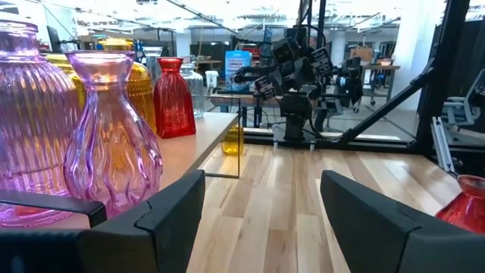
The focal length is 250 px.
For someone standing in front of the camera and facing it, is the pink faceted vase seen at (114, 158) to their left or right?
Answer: right
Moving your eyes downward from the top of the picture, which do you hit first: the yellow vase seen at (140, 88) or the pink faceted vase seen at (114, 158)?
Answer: the yellow vase
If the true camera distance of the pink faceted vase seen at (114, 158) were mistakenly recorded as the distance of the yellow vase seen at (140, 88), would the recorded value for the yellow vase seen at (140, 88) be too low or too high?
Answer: too low
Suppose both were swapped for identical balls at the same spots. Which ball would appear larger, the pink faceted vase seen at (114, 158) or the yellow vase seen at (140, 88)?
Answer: the pink faceted vase
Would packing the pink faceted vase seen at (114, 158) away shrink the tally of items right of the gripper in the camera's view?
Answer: no
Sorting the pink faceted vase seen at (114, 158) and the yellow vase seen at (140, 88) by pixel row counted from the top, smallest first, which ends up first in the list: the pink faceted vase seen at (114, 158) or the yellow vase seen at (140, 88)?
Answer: the yellow vase
